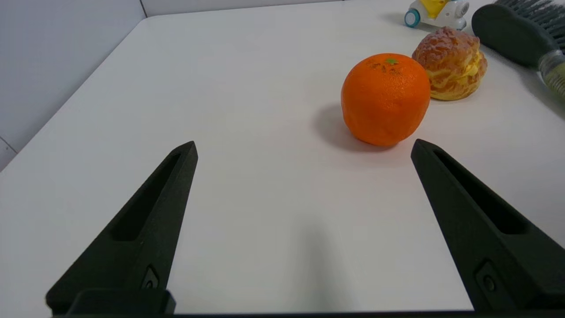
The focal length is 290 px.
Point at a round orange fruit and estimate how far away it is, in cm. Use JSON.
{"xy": [385, 89], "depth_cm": 21.5}
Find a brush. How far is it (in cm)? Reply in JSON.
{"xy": [518, 25], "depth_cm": 33.6}
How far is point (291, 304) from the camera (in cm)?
17.0
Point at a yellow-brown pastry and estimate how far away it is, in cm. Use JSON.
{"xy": [448, 54], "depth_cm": 28.2}
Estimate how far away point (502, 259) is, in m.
0.071
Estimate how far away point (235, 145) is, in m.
0.280
